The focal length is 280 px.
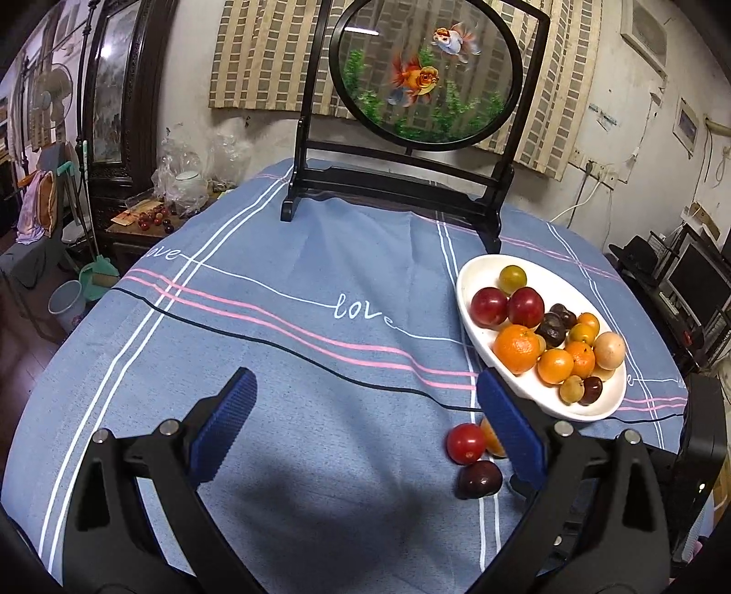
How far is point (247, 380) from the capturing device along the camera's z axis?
4.04 inches

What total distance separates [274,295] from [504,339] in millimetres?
220

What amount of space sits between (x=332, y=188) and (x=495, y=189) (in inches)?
11.10

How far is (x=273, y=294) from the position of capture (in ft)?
0.870

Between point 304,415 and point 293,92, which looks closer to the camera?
point 304,415

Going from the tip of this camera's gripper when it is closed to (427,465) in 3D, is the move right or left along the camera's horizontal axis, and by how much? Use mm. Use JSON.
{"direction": "right", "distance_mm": 44}

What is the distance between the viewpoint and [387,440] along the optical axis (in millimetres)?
179

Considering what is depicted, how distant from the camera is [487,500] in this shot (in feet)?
0.487

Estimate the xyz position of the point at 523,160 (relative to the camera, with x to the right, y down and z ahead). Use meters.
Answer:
(0.556, -0.453, 0.799)

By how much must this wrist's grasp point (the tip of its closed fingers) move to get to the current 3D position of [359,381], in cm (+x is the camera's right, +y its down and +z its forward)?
(-0.4, 3.8, 8.2)

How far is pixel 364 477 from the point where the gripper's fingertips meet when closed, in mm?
89

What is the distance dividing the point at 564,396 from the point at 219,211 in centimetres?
48.1

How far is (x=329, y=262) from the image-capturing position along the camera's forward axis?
0.323 m

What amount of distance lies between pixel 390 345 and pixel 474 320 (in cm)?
10.2

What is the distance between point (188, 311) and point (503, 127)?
1108 mm

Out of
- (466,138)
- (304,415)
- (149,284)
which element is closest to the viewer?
(304,415)

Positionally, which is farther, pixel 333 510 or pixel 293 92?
pixel 293 92

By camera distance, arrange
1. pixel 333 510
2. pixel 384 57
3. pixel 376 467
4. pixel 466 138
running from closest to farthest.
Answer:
pixel 333 510
pixel 376 467
pixel 384 57
pixel 466 138

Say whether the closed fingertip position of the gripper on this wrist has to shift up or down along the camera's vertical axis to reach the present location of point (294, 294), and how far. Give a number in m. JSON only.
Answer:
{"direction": "up", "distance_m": 0.029}

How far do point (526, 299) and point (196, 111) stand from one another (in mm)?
1424

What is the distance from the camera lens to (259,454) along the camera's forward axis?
0.498 ft

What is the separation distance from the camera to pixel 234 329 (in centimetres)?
21.9

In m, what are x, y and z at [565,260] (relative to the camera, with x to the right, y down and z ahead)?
(0.399, -0.058, 0.456)

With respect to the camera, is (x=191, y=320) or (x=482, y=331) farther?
(x=482, y=331)

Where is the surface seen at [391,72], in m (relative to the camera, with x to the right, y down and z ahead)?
(0.038, -0.321, 0.324)

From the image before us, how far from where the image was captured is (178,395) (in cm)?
16.5

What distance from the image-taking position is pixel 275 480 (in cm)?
14.1
